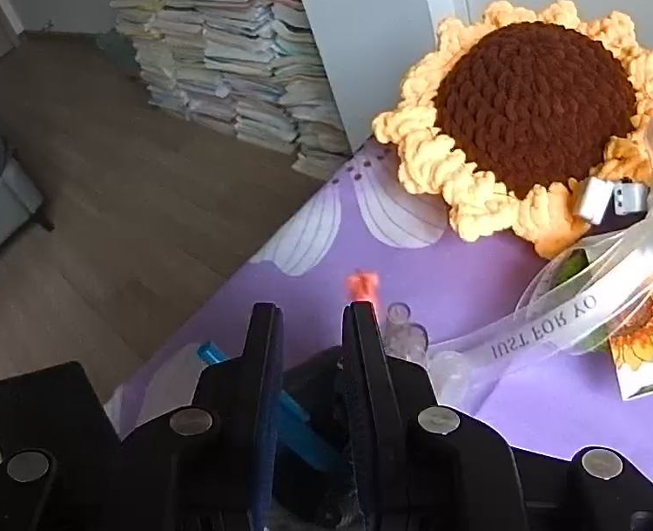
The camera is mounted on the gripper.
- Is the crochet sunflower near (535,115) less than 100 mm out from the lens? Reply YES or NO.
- NO.
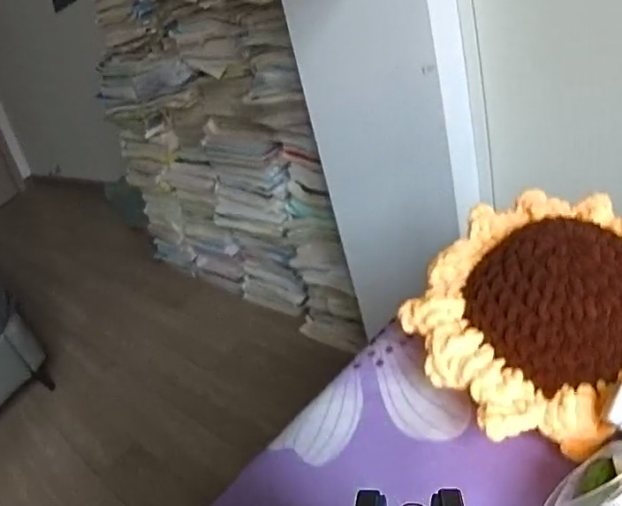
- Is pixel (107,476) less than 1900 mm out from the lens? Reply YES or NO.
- YES.
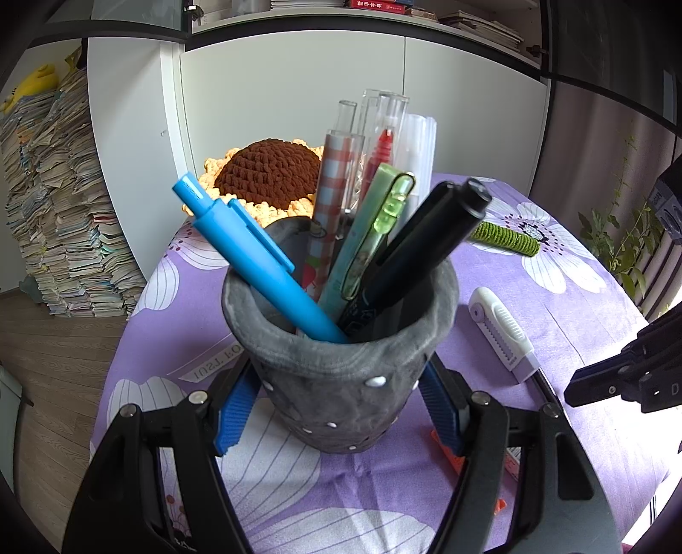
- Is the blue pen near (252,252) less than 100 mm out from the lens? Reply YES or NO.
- YES.
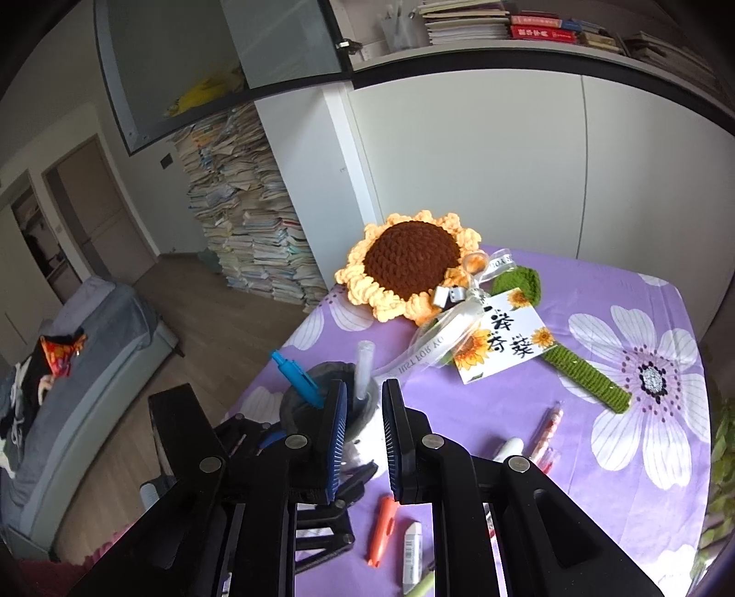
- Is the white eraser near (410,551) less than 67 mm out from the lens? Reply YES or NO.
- NO.
